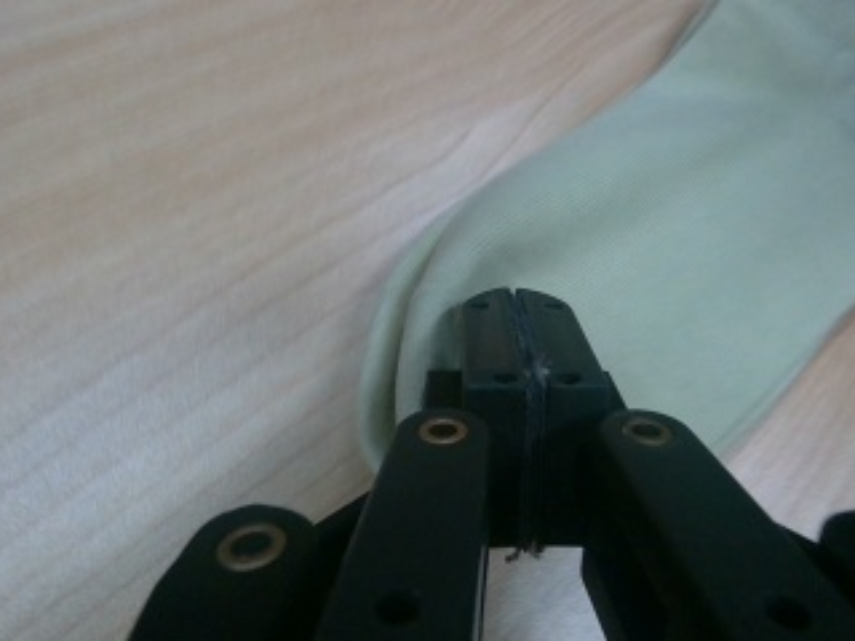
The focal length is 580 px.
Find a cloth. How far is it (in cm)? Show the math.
Position in the image: (714, 217)
Opposite edges: (571, 134), (776, 394)
Size in pixels = sqrt((776 - 571)^2 + (394 - 134)^2) = 331 px
True size ≈ 7.4 cm
Depth = focal length * true size / size in pixels = 580 * 7.4 / 331 = 13.0 cm
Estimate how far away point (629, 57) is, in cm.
16.5
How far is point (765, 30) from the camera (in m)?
0.153
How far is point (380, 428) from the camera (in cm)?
11.0
